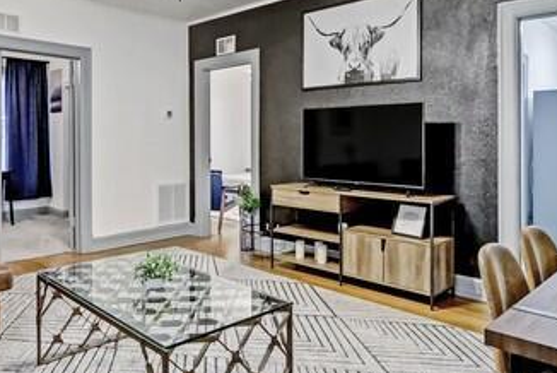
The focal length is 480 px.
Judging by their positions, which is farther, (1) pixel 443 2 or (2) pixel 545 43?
(2) pixel 545 43

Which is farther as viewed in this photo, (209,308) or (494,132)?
(494,132)

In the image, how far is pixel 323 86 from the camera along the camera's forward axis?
4571 mm

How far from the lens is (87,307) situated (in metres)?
2.10

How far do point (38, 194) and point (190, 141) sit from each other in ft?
10.4

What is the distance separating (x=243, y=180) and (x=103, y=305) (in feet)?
21.4

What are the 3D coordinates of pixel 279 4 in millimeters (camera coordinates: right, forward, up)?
(1, 4837, 1907)

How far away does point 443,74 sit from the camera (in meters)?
3.87

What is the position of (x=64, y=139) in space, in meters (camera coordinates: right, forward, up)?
(-3.45, 7.23, 0.75)

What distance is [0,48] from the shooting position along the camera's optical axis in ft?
13.4

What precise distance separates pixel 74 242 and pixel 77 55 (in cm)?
199

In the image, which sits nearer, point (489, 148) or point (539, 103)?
point (489, 148)

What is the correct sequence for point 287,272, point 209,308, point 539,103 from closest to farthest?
point 209,308 → point 287,272 → point 539,103

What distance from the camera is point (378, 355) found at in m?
2.87

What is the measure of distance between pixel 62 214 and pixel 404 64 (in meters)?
5.67

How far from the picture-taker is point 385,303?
3.74 m

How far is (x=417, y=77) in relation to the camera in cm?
400

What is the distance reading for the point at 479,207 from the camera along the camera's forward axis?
12.5 feet

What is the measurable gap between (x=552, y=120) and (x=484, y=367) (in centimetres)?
363

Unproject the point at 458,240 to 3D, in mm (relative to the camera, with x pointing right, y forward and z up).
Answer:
(1363, 3931, -393)

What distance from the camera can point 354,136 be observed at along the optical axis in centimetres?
422

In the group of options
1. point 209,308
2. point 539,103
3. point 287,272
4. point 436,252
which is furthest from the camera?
point 539,103

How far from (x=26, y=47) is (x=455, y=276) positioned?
4.29 meters
